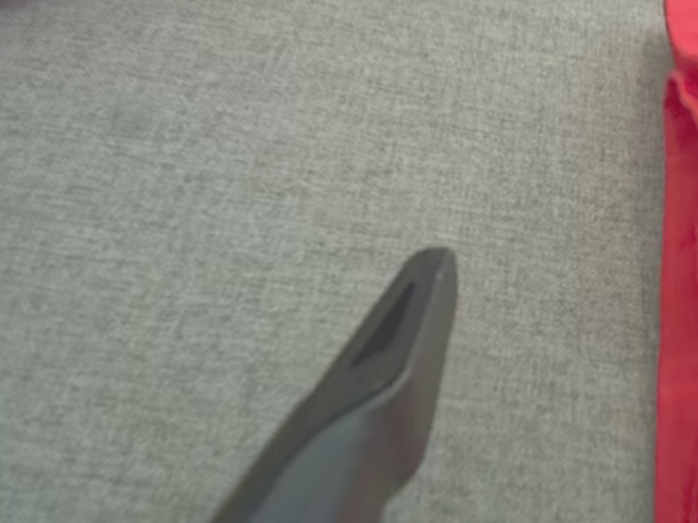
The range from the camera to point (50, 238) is 15.0 centimeters.
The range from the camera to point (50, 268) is 14.7 centimeters.
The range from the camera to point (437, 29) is 17.5 centimeters.
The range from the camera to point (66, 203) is 15.4 centimeters.
